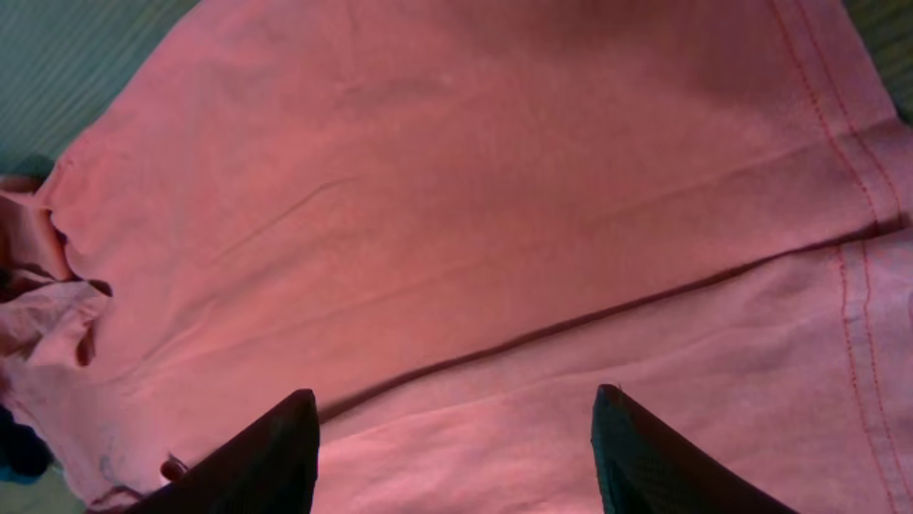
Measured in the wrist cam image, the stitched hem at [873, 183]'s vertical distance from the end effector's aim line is 3 centimeters up.
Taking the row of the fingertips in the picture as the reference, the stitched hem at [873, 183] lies above it.
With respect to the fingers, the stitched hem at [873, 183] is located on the right.
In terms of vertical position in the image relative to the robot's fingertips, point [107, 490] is further down.
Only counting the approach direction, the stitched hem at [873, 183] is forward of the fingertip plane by 8 centimeters.
